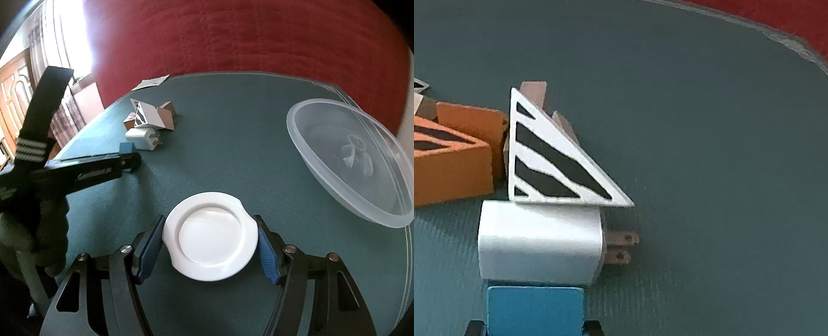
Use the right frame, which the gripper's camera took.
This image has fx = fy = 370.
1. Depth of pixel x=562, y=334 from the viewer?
Approximately 103 mm.
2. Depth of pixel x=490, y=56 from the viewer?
Approximately 263 mm.
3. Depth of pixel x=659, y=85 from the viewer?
Approximately 277 mm.
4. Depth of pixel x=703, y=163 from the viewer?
Approximately 217 mm.
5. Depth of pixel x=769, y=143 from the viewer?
Approximately 257 mm.
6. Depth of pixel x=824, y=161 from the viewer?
Approximately 266 mm.
